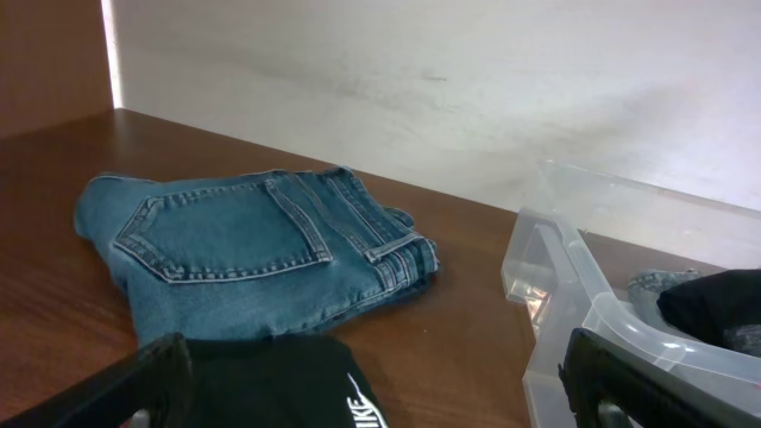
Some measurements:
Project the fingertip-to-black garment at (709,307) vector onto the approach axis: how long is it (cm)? around 21.0 centimeters
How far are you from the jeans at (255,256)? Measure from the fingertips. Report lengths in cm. around 23.9 centimeters
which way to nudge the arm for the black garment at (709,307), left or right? right
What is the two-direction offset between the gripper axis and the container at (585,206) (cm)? right: 22.0 centimeters, then down: 10.2 centimeters
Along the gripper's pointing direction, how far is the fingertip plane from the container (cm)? around 30.7 centimeters
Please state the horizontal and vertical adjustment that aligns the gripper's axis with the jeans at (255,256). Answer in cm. left: 10.2 centimeters, then down: 9.5 centimeters
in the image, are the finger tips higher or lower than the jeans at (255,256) lower
